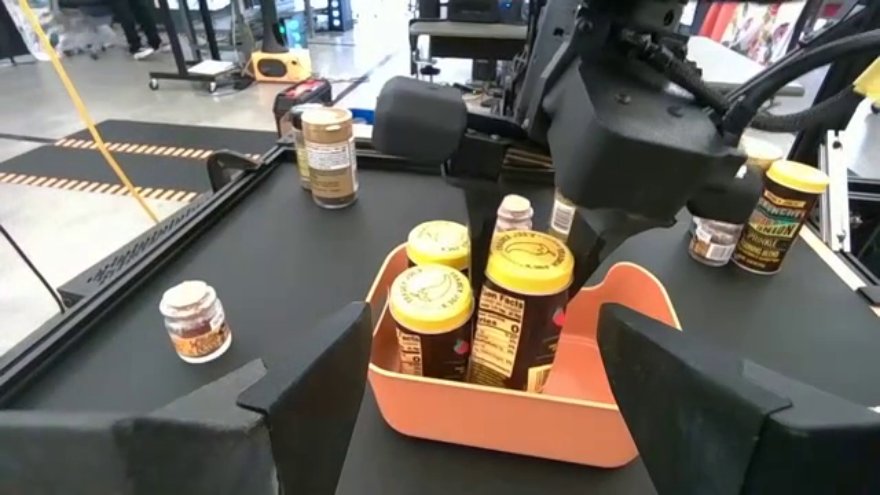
Were the two exactly the same model, which would appear tinier in this gripper's view, the yellow-lidded jar at x=429, y=296 or the wide tan-lidded jar at x=327, y=132? -> The wide tan-lidded jar.
With +z pointing forward from the camera, does the wide tan-lidded jar at x=327, y=132 have the greater z coordinate compared with the yellow-lidded jar at x=429, y=296? -> Yes.
